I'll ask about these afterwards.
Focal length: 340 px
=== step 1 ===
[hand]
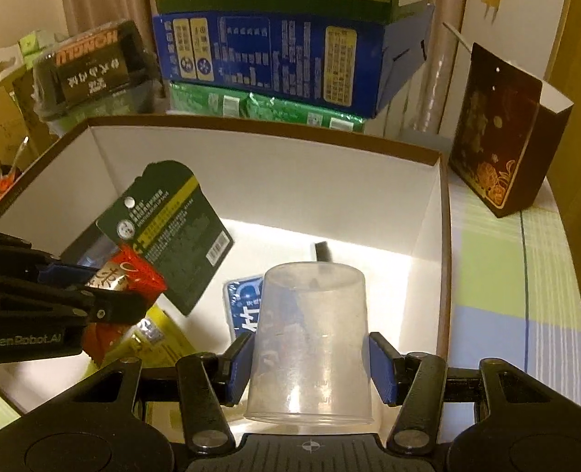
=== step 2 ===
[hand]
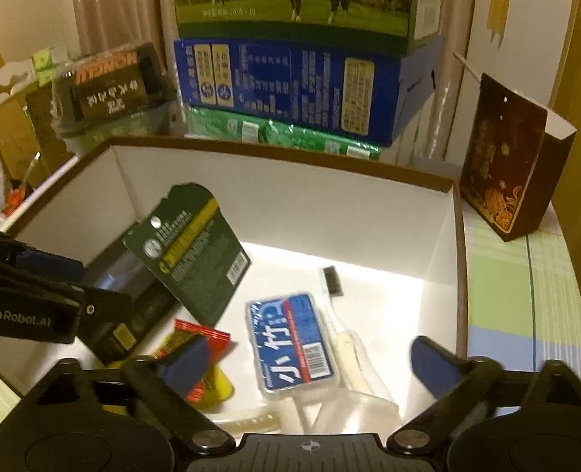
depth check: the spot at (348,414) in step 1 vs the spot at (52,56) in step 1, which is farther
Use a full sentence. Given the spot at (348,414) in step 1 and the spot at (52,56) in step 1, the farther one from the lens is the spot at (52,56) in step 1.
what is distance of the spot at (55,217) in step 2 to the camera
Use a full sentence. From where the picture was taken, the spot at (55,217) in step 2 is about 26.6 centimeters away.
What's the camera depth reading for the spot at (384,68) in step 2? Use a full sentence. The camera sees the spot at (384,68) in step 2 at a depth of 25.6 centimeters.
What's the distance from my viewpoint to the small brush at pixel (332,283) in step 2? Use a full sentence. Looking through the camera, the small brush at pixel (332,283) in step 2 is about 29.8 centimeters away.
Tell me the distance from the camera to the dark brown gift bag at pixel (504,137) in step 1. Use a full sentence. The depth of the dark brown gift bag at pixel (504,137) in step 1 is 27.8 centimeters.
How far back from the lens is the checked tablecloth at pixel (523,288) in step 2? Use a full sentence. Seen from the camera, the checked tablecloth at pixel (523,288) in step 2 lies at a depth of 29.2 centimeters.
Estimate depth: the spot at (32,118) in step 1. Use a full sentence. The spot at (32,118) in step 1 is at a depth of 83.5 centimeters.
